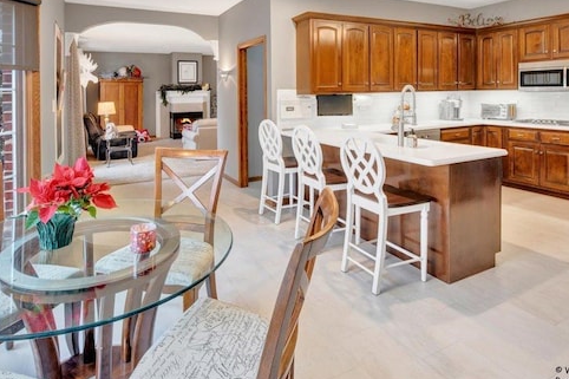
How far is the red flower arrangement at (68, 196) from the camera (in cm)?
138.7
